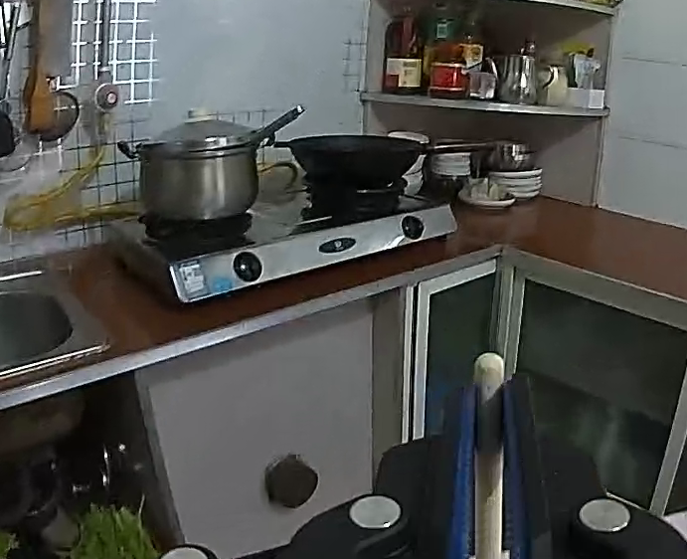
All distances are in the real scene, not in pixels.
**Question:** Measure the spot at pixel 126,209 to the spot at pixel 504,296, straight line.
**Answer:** roughly 94.3 cm

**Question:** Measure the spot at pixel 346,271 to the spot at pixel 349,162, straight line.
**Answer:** roughly 26.4 cm

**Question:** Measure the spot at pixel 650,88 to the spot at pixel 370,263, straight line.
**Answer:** roughly 103.9 cm

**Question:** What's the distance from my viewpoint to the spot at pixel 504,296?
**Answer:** roughly 147.5 cm

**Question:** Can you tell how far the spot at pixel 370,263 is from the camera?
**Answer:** roughly 128.2 cm

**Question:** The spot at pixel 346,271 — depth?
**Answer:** roughly 123.8 cm

